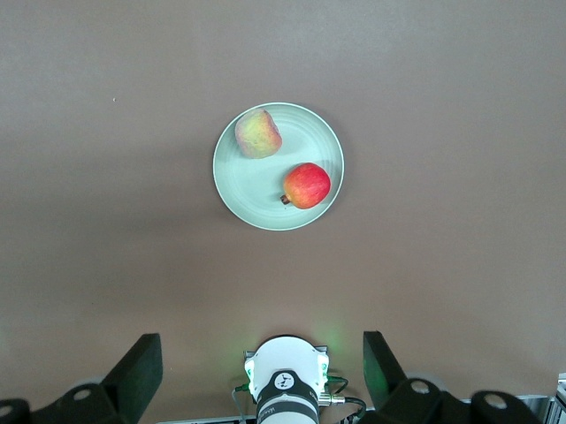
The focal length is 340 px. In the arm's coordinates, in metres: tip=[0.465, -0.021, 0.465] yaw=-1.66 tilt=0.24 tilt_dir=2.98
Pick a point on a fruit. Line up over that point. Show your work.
Fruit: pixel (307, 183)
Spot straight below the gripper: (280, 154)
Gap right in the picture: about 0.043 m
Gap up in the picture: about -0.033 m
Picture right, in the arm's axes = (cos(yaw), sin(yaw)) = (cos(-1.66), sin(-1.66)) = (-0.089, -0.996)
Picture up, in the arm's axes = (-sin(yaw), cos(yaw)) = (0.996, -0.089)
Move = gap right * picture right + gap up * picture up = 0.043 * (-0.089, -0.996) + (-0.033) * (0.996, -0.089) = (-0.037, -0.040) m
New position = tip + move = (0.465, -0.021) + (-0.037, -0.040) = (0.428, -0.061) m
Length of the move = sqrt((-0.037)^2 + (-0.040)^2) = 0.054 m
Already lined up (within 0.02 m)? 0.054 >= 0.02, so no
